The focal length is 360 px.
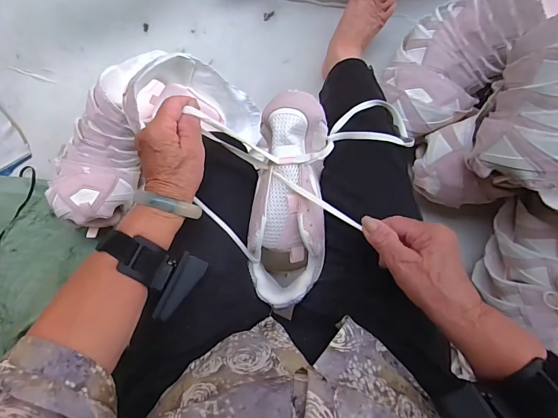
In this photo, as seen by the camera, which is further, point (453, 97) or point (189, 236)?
point (453, 97)

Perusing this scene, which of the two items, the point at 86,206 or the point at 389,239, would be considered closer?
the point at 389,239

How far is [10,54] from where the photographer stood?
0.785 meters

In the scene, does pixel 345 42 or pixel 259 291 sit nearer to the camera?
pixel 259 291

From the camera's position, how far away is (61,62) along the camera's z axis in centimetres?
79.3

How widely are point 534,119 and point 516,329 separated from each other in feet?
1.147

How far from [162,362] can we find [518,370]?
0.307 meters

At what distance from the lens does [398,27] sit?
2.586 ft

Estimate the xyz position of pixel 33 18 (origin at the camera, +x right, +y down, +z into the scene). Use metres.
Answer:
(-0.549, -0.427, 0.765)

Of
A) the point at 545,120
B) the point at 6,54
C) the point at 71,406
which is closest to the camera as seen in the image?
the point at 71,406

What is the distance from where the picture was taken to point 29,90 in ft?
2.629

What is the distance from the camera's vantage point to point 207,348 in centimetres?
36.8

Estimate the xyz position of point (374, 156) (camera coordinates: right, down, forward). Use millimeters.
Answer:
(112, -62, 439)

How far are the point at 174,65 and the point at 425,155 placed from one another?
455 mm

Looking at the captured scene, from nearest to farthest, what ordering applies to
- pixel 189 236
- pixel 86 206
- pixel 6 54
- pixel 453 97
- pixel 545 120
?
pixel 189 236, pixel 545 120, pixel 86 206, pixel 453 97, pixel 6 54

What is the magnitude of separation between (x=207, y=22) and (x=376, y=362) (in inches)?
29.87

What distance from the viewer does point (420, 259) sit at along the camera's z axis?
317 mm

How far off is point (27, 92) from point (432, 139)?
88.2 cm

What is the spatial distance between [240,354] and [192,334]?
0.063 m

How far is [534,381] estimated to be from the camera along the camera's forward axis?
279 millimetres

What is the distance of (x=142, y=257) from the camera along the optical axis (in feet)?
0.998

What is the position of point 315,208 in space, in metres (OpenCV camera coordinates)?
(0.039, -0.001, 0.408)

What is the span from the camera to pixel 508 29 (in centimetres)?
61.8
